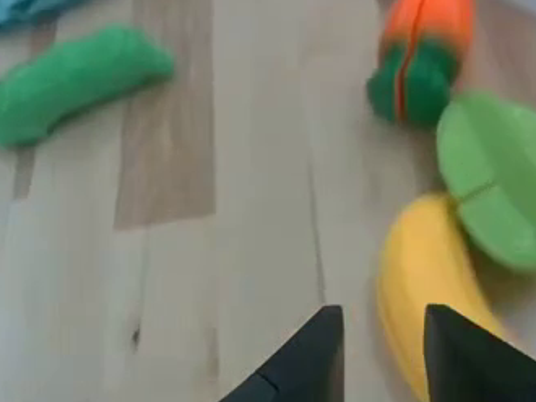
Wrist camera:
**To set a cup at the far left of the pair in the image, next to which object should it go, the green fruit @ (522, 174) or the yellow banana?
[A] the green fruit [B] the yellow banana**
B

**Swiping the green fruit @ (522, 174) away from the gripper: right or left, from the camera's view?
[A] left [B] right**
B

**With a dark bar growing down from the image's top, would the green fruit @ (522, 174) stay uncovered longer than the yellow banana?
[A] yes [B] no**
B

